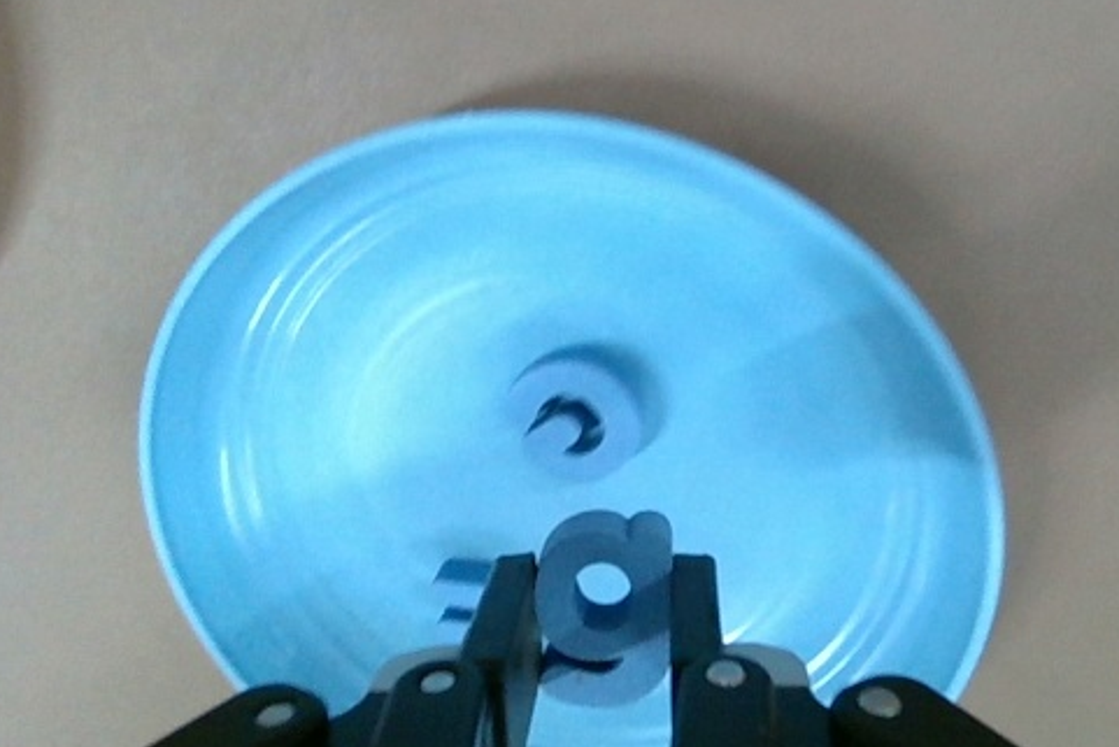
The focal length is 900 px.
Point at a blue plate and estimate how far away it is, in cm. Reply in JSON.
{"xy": [336, 450], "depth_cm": 22.6}
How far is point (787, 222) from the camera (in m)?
0.19
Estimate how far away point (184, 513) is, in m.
0.22
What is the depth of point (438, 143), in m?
0.18
